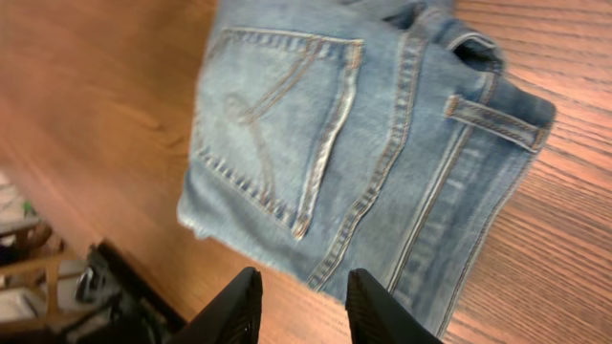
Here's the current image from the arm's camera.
Taken left-right from the claw, the jeans @ (368, 137) are located 4cm right.
Ignoring sideways offset, the jeans @ (368, 137) are ahead of the fingertips along the tool axis by 12cm.
